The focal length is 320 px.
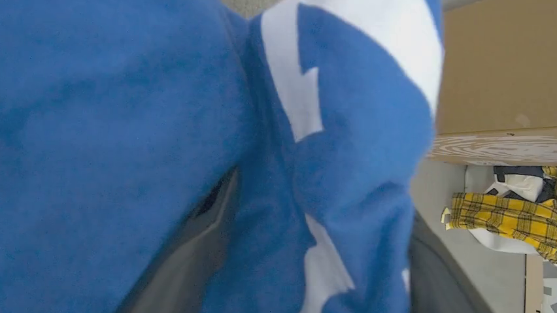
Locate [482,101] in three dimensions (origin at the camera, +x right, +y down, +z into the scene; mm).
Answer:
(327, -88, 487)

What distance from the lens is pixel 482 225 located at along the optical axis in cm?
80.3

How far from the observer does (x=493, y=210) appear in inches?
30.99

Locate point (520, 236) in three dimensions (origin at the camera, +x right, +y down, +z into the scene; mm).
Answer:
(588, 196, 747)

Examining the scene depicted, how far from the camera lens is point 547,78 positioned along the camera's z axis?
1.360 feet

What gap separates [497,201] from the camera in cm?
78.8

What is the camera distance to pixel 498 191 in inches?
31.57

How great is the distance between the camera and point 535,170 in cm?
76.1

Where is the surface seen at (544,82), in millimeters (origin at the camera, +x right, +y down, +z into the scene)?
(379, -104, 417)

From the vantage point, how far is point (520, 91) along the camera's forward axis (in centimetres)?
44.3

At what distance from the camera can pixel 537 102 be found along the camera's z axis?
42.2 cm

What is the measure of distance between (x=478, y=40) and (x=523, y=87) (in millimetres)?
123

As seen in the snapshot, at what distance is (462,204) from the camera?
848 mm
